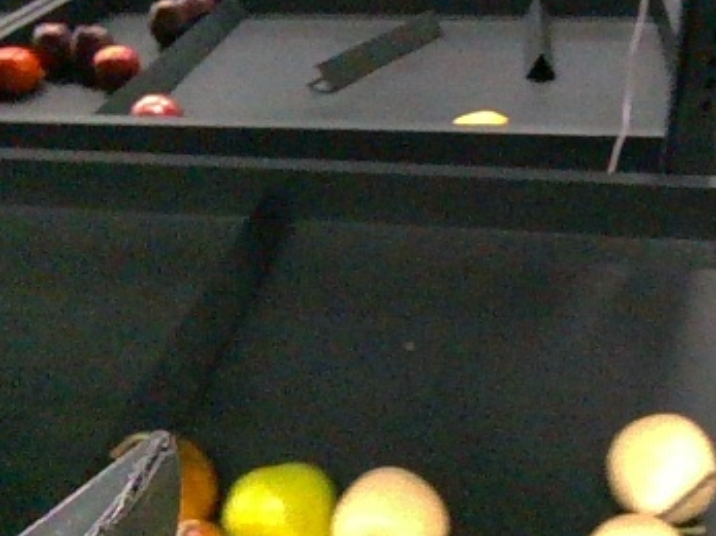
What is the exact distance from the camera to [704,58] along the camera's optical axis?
0.843 metres

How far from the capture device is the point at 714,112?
0.871m

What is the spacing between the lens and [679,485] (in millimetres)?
542

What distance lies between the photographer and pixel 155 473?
0.307ft

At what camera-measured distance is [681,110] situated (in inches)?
34.61

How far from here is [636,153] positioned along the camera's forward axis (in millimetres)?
925

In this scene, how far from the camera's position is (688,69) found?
85.5 centimetres

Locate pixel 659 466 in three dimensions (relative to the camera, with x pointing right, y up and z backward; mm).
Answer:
(211, -140, -554)

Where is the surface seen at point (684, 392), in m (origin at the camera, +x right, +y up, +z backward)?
(0.293, -0.112, -0.709)

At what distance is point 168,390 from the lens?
0.743 m

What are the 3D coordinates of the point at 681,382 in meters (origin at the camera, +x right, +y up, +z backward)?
(0.295, -0.105, -0.720)

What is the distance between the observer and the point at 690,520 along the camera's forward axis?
0.580m
